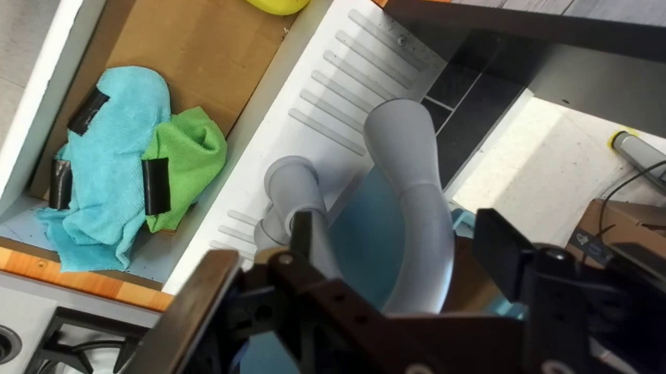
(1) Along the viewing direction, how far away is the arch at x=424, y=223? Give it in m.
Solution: about 0.156 m
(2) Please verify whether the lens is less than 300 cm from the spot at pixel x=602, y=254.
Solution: yes
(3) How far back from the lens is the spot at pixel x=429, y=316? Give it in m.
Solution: about 0.097 m
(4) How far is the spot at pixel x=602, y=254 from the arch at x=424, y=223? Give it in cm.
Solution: about 137.5 cm
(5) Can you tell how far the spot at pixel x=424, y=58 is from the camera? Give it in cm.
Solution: about 32.6 cm
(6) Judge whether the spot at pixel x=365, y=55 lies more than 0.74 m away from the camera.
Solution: no
